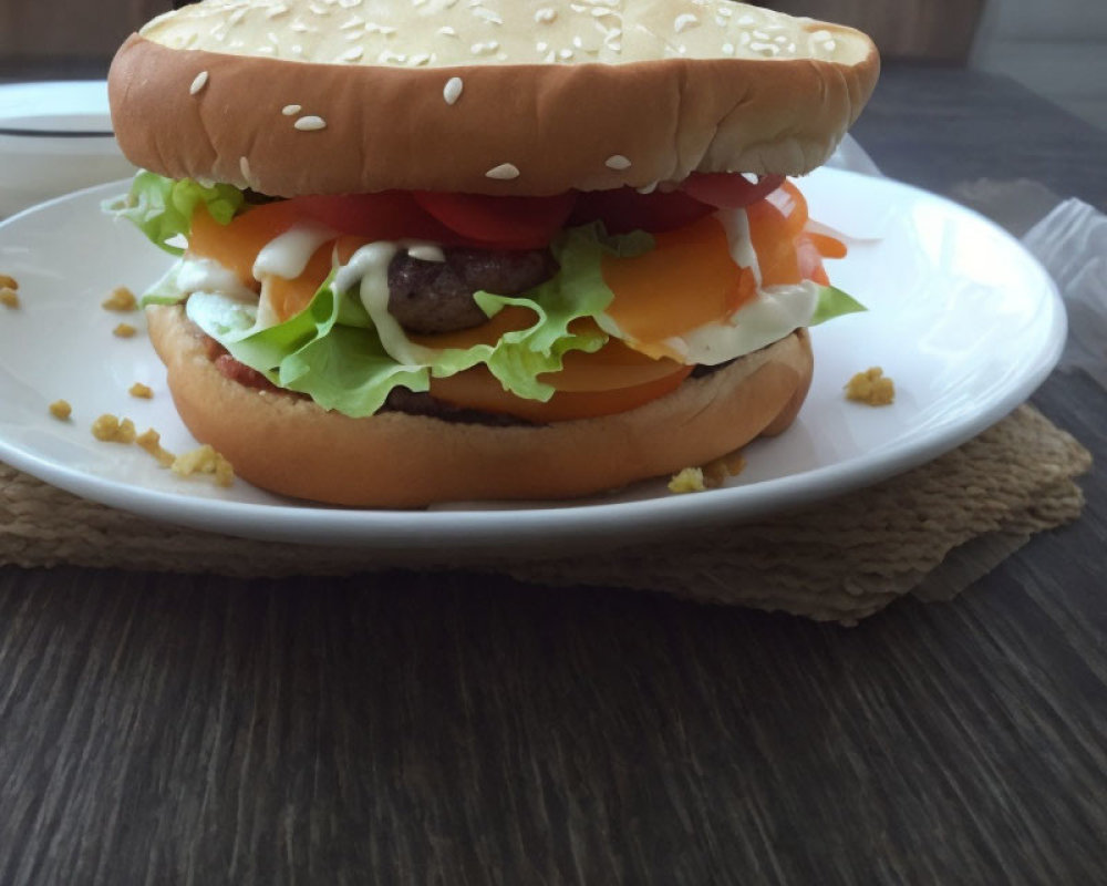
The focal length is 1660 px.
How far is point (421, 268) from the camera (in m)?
0.26
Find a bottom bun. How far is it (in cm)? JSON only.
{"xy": [473, 450], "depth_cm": 26.5}
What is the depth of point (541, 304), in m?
0.26
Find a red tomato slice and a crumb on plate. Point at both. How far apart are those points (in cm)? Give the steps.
Red tomato slice: at (371, 215), depth ≈ 26.8 cm
Crumb on plate: at (707, 474), depth ≈ 28.1 cm
Difference in the image plane ≈ 7.0 cm
Depth difference = 28.1 − 26.8 = 1.3 cm
Straight-line distance = √(difference in the image plane² + depth difference²) = √(7.0² + 1.3²) = 7.1 cm
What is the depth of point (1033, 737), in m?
0.23
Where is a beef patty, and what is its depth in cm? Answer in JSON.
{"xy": [457, 285], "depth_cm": 26.2}
